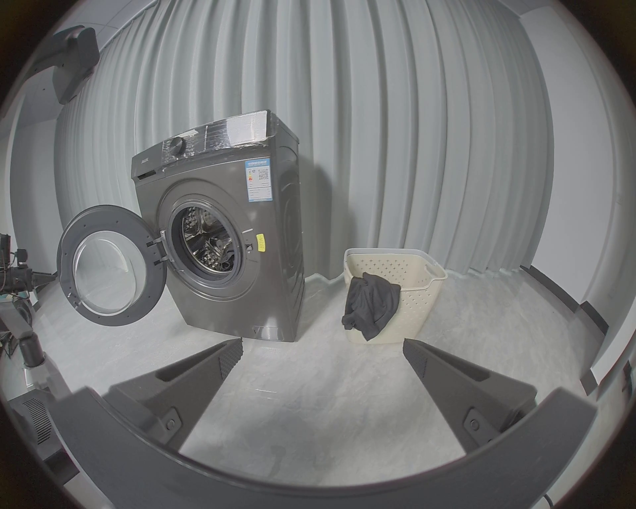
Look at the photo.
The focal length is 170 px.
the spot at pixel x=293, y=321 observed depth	0.68 meters
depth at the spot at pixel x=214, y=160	0.39 meters
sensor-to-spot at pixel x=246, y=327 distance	0.67 meters
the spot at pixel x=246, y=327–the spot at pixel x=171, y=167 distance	0.66 meters
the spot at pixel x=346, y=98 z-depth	0.73 meters
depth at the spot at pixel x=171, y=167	0.40 meters
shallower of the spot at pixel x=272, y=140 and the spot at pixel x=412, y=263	the spot at pixel x=272, y=140
